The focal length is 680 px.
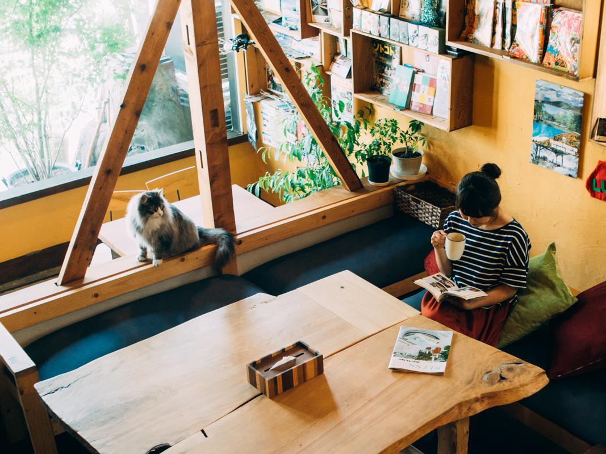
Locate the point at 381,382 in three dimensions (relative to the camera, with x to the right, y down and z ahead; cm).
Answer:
(26, 52, 226)

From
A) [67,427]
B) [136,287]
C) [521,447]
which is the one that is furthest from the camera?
[136,287]

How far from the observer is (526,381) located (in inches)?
89.2

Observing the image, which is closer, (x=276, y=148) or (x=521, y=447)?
(x=521, y=447)

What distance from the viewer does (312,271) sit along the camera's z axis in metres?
3.61

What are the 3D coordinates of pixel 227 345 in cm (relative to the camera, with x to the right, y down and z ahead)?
(-28, 44, 251)

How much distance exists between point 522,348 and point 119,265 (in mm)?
1955

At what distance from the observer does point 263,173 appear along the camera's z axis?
5573mm

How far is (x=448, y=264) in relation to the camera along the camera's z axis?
3052 millimetres

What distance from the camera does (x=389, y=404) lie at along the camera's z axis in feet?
7.07

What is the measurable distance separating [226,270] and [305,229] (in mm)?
517

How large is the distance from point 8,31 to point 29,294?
6.98 ft

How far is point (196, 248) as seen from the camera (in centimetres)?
351

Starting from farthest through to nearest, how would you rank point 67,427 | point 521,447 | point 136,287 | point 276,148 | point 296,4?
point 276,148
point 296,4
point 136,287
point 521,447
point 67,427

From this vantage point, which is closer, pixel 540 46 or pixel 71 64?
pixel 540 46

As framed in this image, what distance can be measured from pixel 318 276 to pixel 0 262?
8.18 feet

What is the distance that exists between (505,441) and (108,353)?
174cm

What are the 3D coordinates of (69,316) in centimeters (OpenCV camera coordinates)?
(-112, 43, 324)

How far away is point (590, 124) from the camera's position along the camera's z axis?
307 centimetres

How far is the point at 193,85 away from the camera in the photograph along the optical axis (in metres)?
3.38

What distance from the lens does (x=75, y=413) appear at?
2201 mm

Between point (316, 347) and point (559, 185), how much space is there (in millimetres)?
1665
